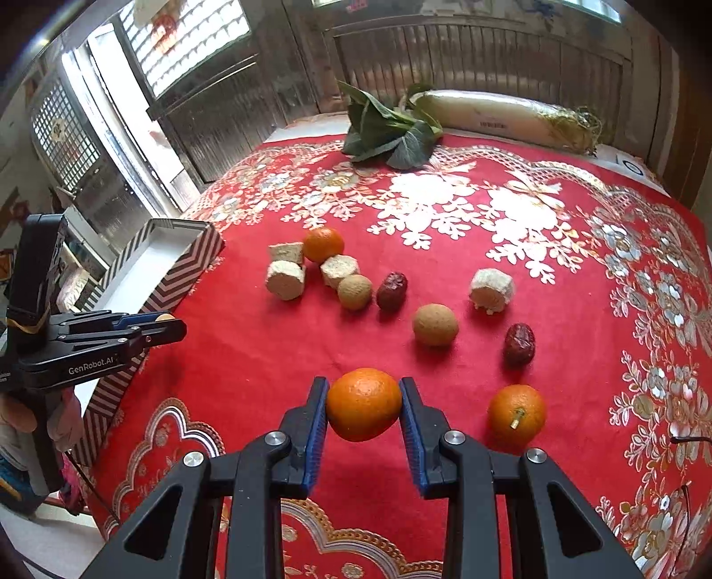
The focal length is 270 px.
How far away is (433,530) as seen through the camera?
0.111m

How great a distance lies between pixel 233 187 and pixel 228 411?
36.1 cm

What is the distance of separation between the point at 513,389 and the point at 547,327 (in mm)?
67

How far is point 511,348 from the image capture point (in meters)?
0.142

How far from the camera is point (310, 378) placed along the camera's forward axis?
0.179m

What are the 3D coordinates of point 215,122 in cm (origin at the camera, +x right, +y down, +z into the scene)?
(-50.0, -68.2, 68.8)

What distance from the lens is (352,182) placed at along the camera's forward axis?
0.960ft

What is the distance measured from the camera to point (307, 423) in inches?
3.47

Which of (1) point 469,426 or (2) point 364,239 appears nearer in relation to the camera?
(1) point 469,426

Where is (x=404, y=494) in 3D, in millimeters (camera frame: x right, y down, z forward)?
(25, 98, 127)

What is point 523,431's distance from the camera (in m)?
0.109

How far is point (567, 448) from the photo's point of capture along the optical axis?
11.3 cm

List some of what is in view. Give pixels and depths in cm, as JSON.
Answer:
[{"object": "orange mandarin", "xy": [364, 403], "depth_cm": 10.1}, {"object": "long white radish", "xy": [499, 116], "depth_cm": 27.1}]

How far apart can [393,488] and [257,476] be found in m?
0.099

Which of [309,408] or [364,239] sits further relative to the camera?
[364,239]

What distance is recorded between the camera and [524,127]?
0.262 metres

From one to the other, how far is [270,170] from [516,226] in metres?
0.361

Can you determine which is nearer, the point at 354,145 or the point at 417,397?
the point at 417,397
